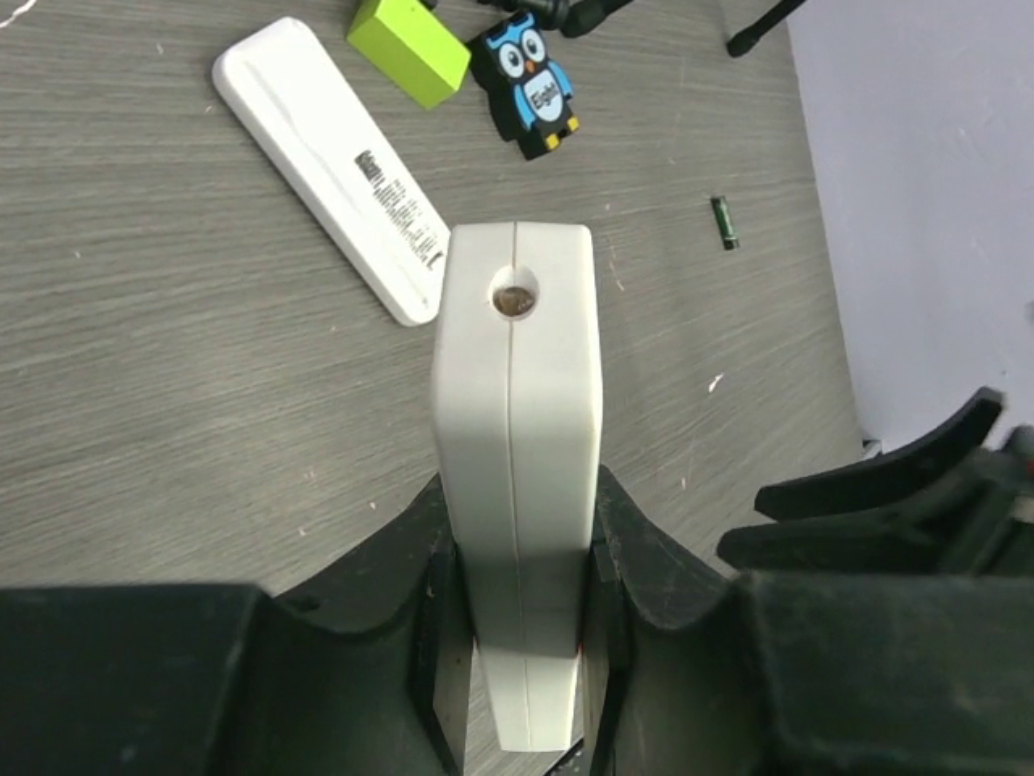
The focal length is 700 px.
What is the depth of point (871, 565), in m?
0.277
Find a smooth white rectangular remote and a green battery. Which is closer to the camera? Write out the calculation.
Smooth white rectangular remote: pixel (281, 84), depth ≈ 27.0 cm
Green battery: pixel (719, 201), depth ≈ 55.2 cm
Comparison: 27.0 < 55.2
Closer to the camera: smooth white rectangular remote
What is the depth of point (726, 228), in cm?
55.6
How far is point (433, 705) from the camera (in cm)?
8.5
